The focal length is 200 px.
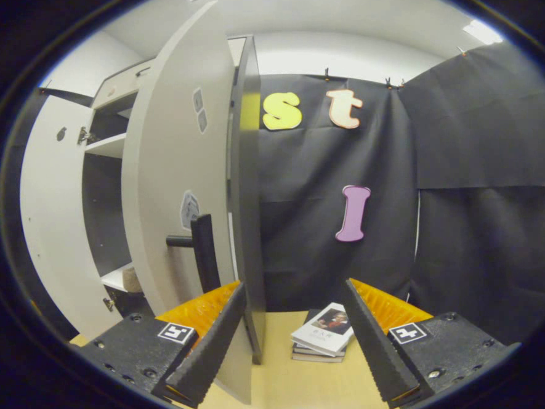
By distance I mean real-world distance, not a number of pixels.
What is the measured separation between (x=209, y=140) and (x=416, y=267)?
1.073m

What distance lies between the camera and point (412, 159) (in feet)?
2.510

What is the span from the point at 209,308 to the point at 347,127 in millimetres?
986

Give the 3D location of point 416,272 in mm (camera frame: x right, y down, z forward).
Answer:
(735, 402, 746)

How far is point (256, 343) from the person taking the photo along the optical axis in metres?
0.385

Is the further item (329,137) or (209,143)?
(329,137)

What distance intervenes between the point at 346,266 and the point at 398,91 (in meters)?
1.173

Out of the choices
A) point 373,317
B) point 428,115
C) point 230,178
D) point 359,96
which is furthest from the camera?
point 359,96

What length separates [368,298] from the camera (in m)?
0.102

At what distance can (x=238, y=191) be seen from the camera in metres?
0.350

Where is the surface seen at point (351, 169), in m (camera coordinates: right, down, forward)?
(0.365, -0.190, 0.843)

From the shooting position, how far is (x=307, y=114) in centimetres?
87.2

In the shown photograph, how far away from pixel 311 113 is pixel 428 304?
4.101 ft

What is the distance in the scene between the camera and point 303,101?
0.878 metres

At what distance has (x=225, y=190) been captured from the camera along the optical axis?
0.338 metres

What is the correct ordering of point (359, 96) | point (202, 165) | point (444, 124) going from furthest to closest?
point (359, 96)
point (444, 124)
point (202, 165)

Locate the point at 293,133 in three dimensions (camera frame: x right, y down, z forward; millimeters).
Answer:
(94, -383, 872)

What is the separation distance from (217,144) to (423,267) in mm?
1027

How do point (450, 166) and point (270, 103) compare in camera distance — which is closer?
point (450, 166)

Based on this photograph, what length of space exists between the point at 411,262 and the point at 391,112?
0.922m

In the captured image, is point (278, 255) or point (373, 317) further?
point (278, 255)

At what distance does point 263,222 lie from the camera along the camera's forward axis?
0.873 m

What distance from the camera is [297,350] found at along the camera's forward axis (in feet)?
1.436
